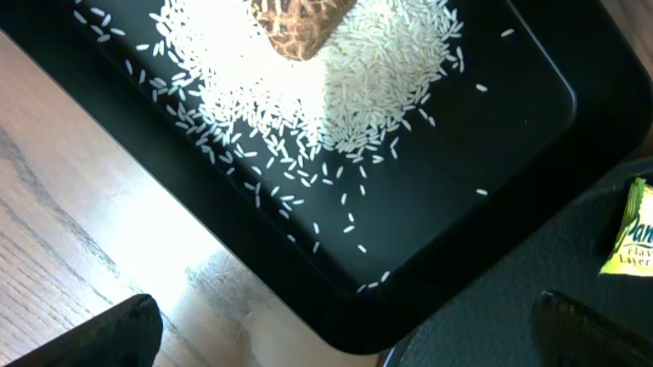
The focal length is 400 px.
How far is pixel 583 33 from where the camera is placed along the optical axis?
17.0 cm

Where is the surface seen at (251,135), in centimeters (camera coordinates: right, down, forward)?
(-3.8, -2.5, 20.4)

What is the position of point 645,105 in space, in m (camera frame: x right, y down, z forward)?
(0.142, -0.035, 0.166)

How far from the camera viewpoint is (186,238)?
0.221m

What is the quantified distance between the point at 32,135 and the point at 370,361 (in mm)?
224

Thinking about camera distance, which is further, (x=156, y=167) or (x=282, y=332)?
(x=282, y=332)

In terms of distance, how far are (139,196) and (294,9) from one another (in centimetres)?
12.8

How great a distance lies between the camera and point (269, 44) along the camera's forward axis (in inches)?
7.58

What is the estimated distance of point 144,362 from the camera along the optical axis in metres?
0.091

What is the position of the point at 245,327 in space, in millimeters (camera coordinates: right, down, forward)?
(-47, 84, 235)

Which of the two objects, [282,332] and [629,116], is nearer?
[629,116]

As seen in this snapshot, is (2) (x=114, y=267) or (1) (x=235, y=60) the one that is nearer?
(1) (x=235, y=60)

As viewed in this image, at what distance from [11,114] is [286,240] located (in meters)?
0.152

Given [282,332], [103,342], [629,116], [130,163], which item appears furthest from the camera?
[282,332]

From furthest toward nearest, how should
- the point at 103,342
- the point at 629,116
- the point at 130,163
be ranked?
1. the point at 130,163
2. the point at 629,116
3. the point at 103,342

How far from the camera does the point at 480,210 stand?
0.213 meters

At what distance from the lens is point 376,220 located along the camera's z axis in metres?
0.216

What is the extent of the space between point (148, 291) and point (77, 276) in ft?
0.129

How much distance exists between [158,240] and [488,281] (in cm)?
18.7

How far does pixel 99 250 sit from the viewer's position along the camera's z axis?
0.222m

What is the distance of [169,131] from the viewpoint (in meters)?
0.200

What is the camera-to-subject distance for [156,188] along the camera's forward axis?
214 mm
